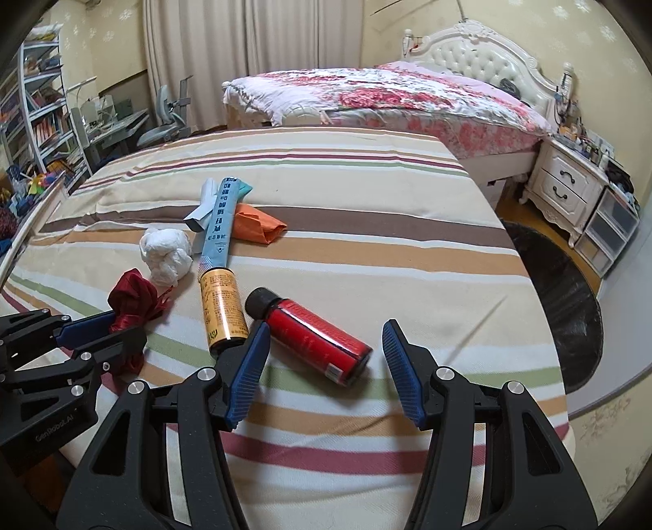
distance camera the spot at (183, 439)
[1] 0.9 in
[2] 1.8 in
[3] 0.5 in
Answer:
[2]
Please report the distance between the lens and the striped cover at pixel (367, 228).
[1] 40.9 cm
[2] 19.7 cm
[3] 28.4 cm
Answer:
[2]
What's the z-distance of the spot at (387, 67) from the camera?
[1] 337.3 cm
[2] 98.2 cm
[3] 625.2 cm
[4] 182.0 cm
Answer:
[4]
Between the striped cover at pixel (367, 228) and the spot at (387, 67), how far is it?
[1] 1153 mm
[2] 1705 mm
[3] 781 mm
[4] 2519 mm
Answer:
[4]
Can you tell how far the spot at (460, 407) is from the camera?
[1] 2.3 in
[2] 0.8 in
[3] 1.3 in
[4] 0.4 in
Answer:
[1]
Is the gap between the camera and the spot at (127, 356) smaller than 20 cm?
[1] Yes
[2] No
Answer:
[1]
